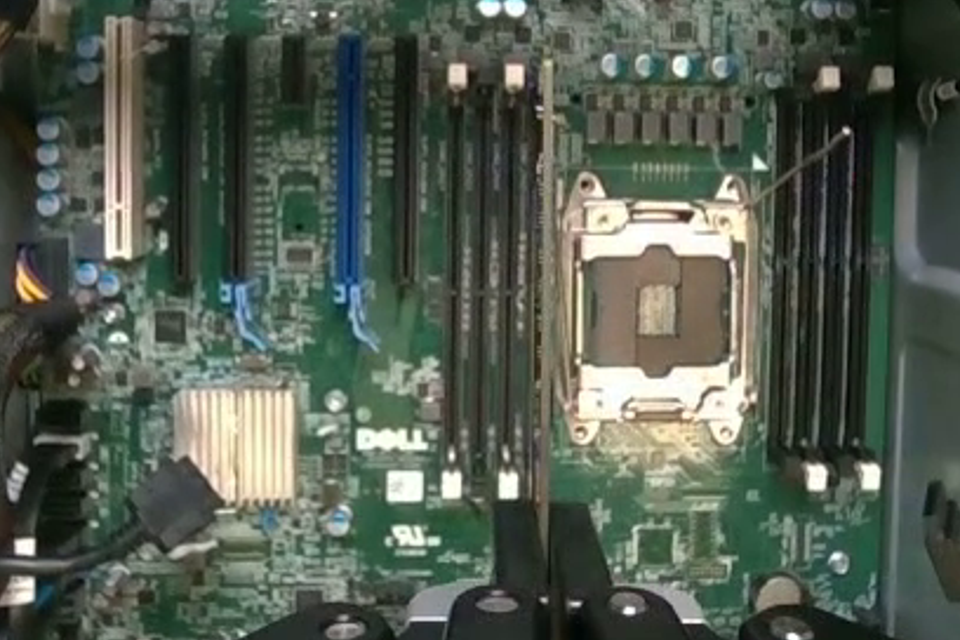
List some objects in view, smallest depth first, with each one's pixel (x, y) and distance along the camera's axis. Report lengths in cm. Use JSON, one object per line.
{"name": "black cable connector", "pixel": [175, 504], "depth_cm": 29.2}
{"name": "white expansion slot", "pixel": [125, 38], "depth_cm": 33.3}
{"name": "black RAM slot", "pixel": [180, 88], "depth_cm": 34.2}
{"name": "black RAM slot", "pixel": [234, 74], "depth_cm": 34.3}
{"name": "blue expansion slot", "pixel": [351, 95], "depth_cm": 34.4}
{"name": "black RAM slot", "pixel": [405, 50], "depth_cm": 34.5}
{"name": "black RAM slot", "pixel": [481, 175], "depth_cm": 34.6}
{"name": "black RAM slot", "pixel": [455, 201], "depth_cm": 34.7}
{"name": "black RAM slot", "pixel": [509, 210], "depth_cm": 34.7}
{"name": "black RAM slot", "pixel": [523, 194], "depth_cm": 34.7}
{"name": "black RAM slot", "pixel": [864, 123], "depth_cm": 35.0}
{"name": "black RAM slot", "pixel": [838, 165], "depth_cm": 35.2}
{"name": "black RAM slot", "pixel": [805, 184], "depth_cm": 35.2}
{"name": "black RAM slot", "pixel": [782, 351], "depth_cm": 35.5}

